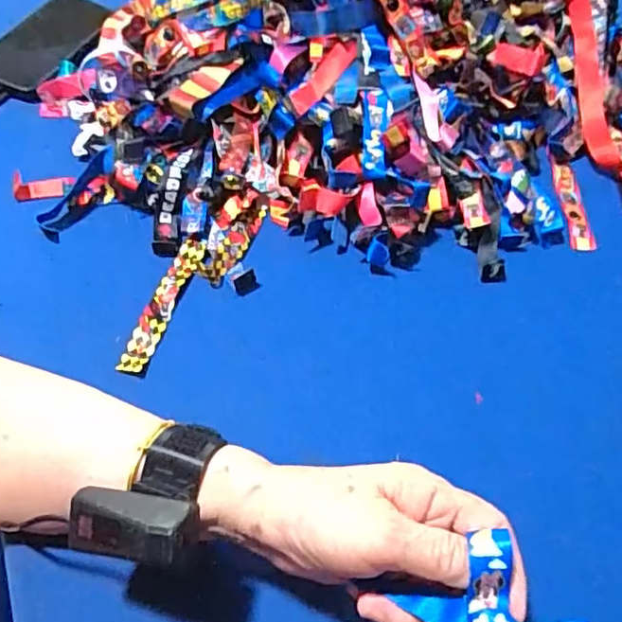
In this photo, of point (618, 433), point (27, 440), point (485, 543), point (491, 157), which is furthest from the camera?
point (491, 157)

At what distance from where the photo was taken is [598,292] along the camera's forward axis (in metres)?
0.52

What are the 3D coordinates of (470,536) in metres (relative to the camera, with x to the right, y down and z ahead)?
(0.077, 0.110, 0.294)

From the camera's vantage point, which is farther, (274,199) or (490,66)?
(490,66)

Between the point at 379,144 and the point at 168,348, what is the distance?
24.3cm

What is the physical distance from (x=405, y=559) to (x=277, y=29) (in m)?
0.48

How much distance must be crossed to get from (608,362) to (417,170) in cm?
22.0

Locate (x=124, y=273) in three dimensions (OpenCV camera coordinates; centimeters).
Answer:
(-15.3, -3.0, 49.4)

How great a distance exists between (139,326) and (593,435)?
350 mm

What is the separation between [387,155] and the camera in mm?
530

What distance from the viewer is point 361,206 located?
523 millimetres

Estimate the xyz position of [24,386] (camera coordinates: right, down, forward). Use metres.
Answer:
(-0.174, 0.046, 0.358)

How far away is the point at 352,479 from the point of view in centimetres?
30.2

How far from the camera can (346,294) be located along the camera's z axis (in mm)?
506

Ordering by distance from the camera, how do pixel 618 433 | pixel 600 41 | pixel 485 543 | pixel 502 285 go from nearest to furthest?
pixel 485 543
pixel 618 433
pixel 502 285
pixel 600 41

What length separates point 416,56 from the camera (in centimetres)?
56.9

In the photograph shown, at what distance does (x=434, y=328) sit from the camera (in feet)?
1.62

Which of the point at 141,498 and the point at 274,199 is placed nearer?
the point at 141,498

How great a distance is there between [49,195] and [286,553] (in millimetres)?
393

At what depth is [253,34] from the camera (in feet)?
1.82

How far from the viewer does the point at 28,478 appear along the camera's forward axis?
0.33 metres

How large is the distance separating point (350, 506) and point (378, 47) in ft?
1.38

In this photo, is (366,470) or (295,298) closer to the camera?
(366,470)
